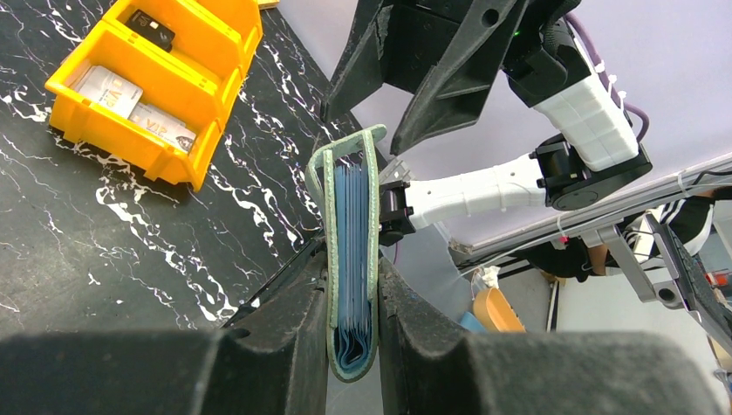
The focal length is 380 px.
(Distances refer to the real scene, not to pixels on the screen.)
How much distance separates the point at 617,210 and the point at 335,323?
773 millimetres

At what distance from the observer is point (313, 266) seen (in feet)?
0.401

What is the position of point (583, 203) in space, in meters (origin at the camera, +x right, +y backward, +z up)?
(0.298, -0.519, 0.006)

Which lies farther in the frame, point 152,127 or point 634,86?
point 634,86

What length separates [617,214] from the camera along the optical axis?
71.6 centimetres

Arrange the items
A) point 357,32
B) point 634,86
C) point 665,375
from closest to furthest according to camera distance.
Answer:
point 665,375 < point 357,32 < point 634,86

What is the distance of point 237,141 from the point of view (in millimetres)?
591

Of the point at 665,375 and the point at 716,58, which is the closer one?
the point at 665,375

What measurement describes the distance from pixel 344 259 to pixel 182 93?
18.55 inches

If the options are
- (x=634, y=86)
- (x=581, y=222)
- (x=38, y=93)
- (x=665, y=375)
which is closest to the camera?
(x=665, y=375)

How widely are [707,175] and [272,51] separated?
0.786 meters

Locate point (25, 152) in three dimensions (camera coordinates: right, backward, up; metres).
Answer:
(-0.360, -0.388, 0.058)

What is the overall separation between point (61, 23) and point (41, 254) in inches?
12.00

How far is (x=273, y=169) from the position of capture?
62.0 cm

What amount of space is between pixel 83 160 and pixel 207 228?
0.520 feet

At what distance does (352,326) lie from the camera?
11.3cm

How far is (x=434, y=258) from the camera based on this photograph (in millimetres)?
847

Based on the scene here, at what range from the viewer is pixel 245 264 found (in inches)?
20.43

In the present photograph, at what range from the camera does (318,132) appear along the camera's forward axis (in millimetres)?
736

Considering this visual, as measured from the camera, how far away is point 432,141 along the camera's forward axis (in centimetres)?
84.0

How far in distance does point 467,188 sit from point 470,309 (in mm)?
426

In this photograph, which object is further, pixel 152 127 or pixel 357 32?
pixel 152 127

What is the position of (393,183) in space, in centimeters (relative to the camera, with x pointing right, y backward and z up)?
(4.3, -58.9, 3.6)
